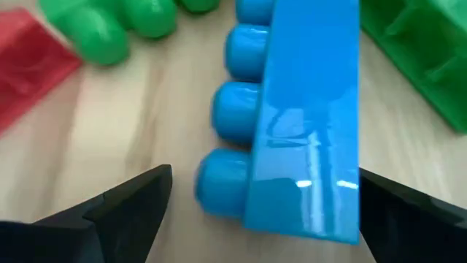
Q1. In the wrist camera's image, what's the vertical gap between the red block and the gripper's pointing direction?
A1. 47 millimetres up.

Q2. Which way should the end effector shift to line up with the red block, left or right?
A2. Left.

